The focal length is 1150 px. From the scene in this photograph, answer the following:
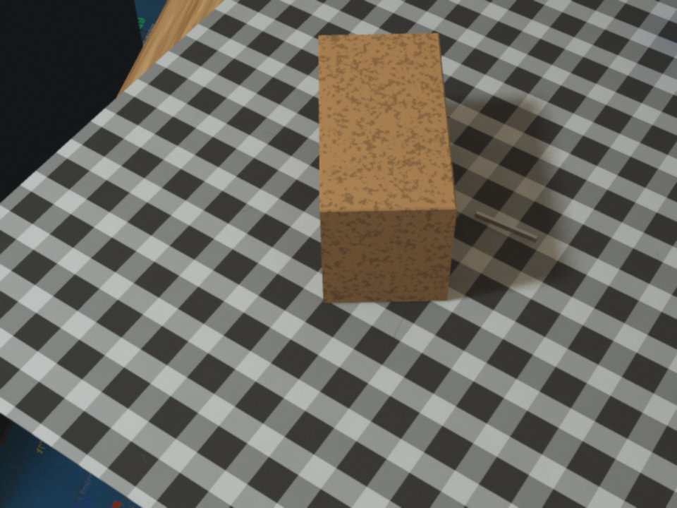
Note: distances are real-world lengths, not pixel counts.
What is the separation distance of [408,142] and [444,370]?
0.11 metres

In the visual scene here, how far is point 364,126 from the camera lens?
22.20 inches

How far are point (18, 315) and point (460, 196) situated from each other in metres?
0.24

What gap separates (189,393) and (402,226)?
0.432 feet

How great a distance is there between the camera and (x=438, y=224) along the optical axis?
1.775 feet

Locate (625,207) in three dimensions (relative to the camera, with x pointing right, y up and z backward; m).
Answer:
(0.156, 0.025, -0.628)

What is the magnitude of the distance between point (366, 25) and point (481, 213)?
0.17 metres

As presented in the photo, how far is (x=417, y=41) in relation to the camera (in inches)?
23.65

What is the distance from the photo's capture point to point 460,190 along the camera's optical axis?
2.088 feet

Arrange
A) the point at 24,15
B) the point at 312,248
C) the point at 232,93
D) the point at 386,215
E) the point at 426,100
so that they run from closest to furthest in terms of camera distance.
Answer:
1. the point at 386,215
2. the point at 426,100
3. the point at 312,248
4. the point at 232,93
5. the point at 24,15

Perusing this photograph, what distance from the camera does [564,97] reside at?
2.230 ft

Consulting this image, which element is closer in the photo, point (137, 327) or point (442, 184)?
point (442, 184)

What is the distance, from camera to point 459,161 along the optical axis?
2.131ft

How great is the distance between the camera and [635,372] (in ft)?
1.85

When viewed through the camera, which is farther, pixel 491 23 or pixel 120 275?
pixel 491 23

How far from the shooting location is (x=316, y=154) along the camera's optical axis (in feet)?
2.15

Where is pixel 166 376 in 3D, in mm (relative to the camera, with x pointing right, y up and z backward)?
(-85, -60, -566)

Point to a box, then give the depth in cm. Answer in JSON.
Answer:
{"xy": [384, 169], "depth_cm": 54.6}
